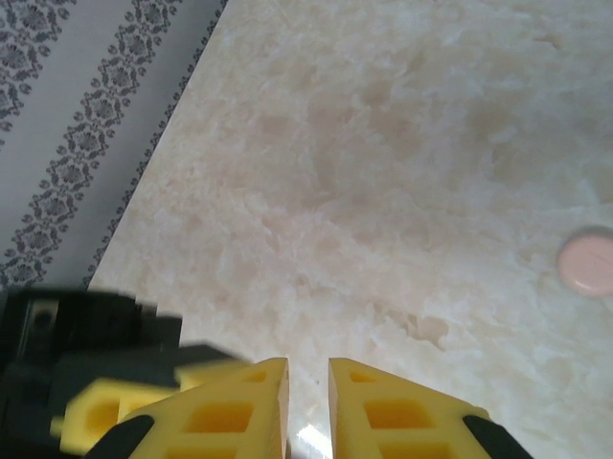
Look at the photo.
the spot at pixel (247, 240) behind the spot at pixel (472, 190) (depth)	12 cm
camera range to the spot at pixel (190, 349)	14 cm
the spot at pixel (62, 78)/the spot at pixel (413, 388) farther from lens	The spot at pixel (62, 78)
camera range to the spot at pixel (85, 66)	58 cm
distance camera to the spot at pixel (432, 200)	39 cm
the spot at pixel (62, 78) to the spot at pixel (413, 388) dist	67 cm
